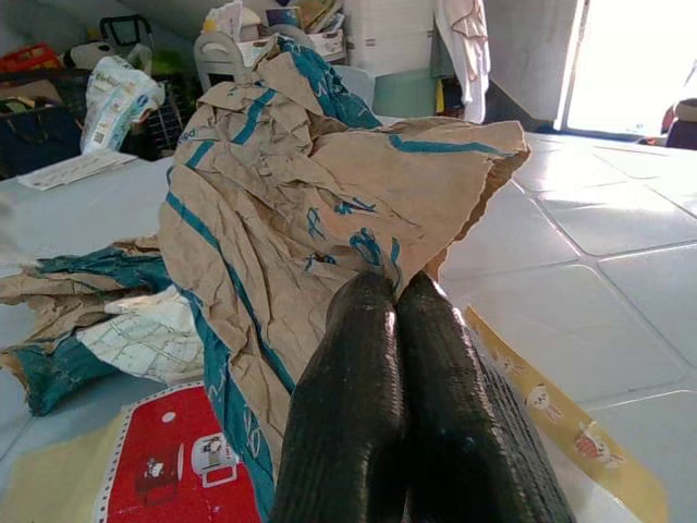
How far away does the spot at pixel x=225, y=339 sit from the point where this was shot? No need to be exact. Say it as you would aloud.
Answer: four inches
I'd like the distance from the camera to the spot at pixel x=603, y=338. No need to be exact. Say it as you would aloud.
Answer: nine inches
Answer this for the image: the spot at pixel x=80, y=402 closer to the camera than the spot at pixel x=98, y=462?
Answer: no
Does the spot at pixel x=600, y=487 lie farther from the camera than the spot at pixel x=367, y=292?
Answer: yes
